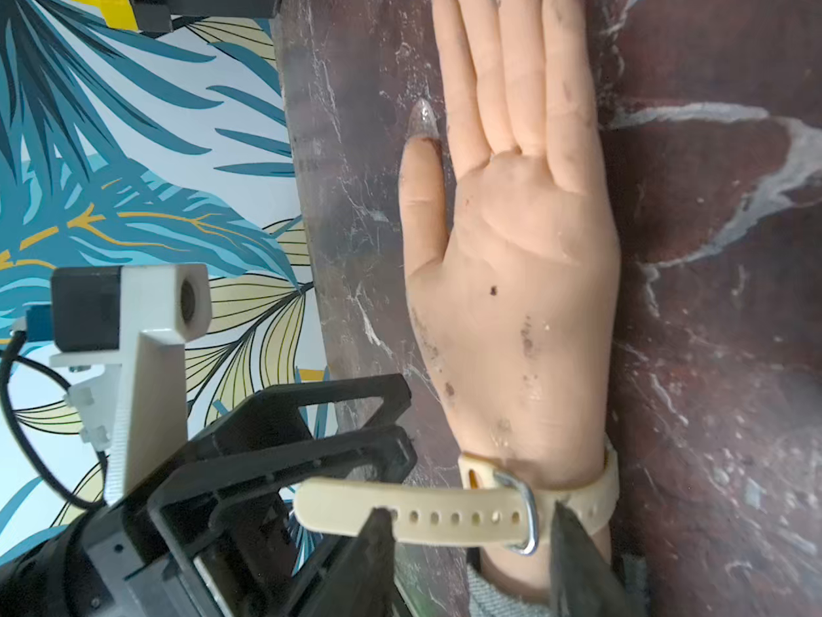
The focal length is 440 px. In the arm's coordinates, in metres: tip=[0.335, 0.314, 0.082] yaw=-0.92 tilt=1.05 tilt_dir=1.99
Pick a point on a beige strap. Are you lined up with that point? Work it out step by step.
Beige strap: pixel (449, 518)
Where the gripper would land if it went straight down: (678, 430)
Offset right in the picture ≈ -0.024 m
Offset up in the picture ≈ -0.018 m
Picture right, in the arm's axes = (cos(yaw), sin(yaw)) = (cos(-0.92), sin(-0.92)) = (0.606, -0.796)
Picture up, in the arm's axes = (-sin(yaw), cos(yaw)) = (0.796, 0.606)
Move = offset right × picture right + offset up × picture up = -0.024 × (0.606, -0.796) + (-0.018) × (0.796, 0.606) = (-0.029, 0.008) m
Goal = tip + move = (0.335, 0.314) + (-0.029, 0.008) = (0.306, 0.322) m
Distance to move = √((-0.029)² + 0.008²) = 0.030 m
Lined up (within 0.02 m)? 0.030 ≥ 0.02, so no
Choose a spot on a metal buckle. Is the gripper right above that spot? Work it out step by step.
Metal buckle: pixel (506, 479)
Where the gripper would land if it went straight down: (678, 430)
Offset right in the picture ≈ -0.023 m
Offset up in the picture ≈ -0.014 m
Picture right, in the arm's axes = (cos(yaw), sin(yaw)) = (cos(-0.92), sin(-0.92)) = (0.606, -0.796)
Picture up, in the arm's axes = (-sin(yaw), cos(yaw)) = (0.796, 0.606)
Move = offset right × picture right + offset up × picture up = -0.023 × (0.606, -0.796) + (-0.014) × (0.796, 0.606) = (-0.025, 0.010) m
Goal = tip + move = (0.335, 0.314) + (-0.025, 0.010) = (0.310, 0.324) m
Distance to move = √((-0.025)² + 0.010²) = 0.027 m
Lined up (within 0.02 m)? 0.027 ≥ 0.02, so no
